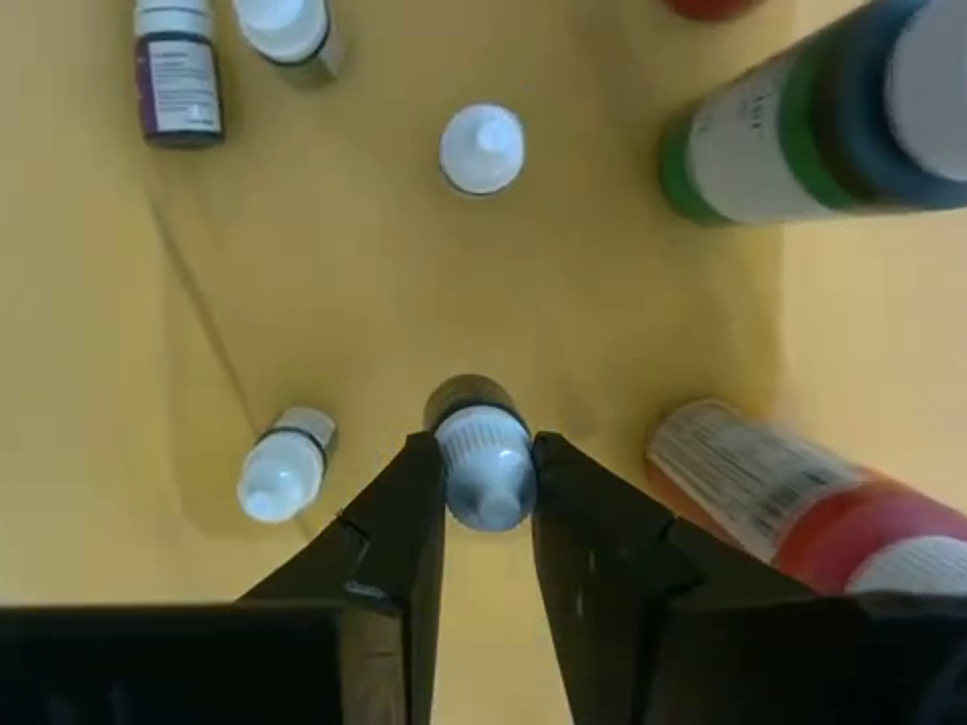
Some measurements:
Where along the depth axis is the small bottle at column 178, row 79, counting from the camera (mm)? 149mm
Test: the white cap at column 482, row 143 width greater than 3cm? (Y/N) N
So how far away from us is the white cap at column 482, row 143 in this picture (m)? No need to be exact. 0.13m
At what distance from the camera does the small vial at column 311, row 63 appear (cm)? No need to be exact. 15cm
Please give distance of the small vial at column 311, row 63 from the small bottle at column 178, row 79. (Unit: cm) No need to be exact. 3cm
